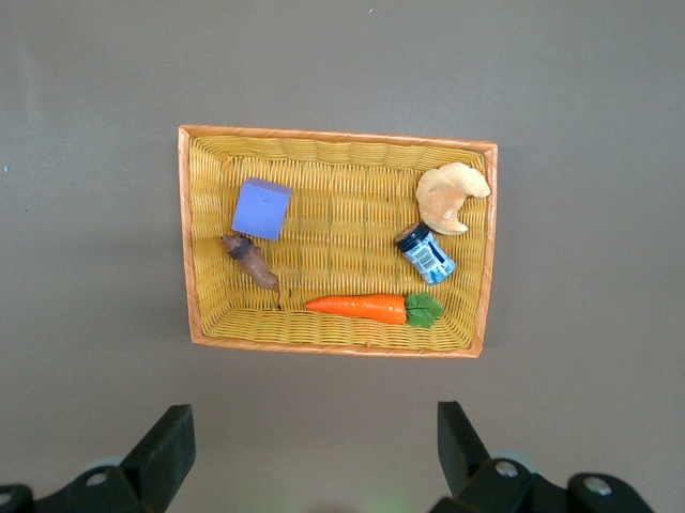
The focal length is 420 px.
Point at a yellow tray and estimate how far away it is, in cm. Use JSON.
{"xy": [353, 182], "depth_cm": 57.3}
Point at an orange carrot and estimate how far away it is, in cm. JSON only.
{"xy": [379, 307], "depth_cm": 58.2}
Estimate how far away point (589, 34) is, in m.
0.54
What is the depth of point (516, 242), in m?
0.59
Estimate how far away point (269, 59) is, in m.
0.55
